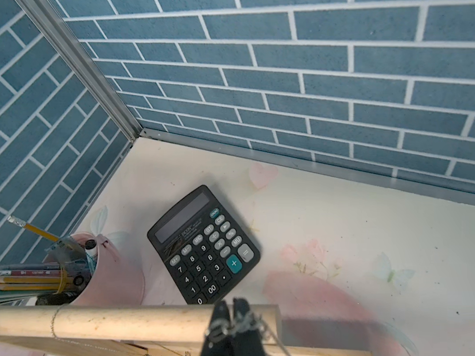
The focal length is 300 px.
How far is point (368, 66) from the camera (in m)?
0.340
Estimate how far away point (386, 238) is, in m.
0.402
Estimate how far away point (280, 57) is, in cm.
38.4
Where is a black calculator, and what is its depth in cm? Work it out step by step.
Location: (207, 250)
Edges: (170, 208), (232, 288)
Apparent span = sqrt((232 - 170)**2 + (288 - 208)**2) = 101 px
Actual span ~ 14.6 cm
Distance = focal length * actual span / apparent span = 300 * 14.6 / 101 = 43.4 cm
